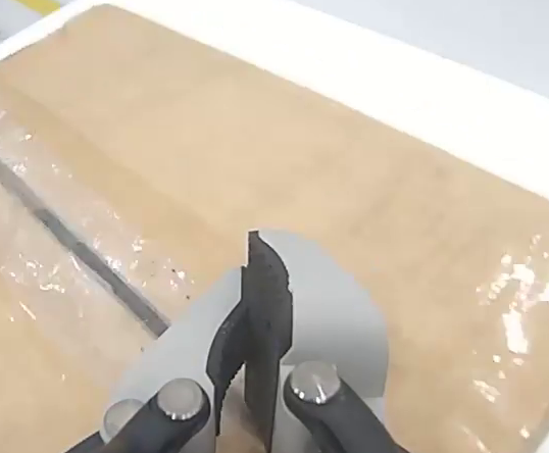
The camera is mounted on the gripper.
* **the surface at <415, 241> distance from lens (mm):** 164
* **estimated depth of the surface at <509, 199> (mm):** 171
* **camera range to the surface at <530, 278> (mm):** 151
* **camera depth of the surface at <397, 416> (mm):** 128
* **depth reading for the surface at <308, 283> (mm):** 100
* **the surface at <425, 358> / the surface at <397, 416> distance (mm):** 19
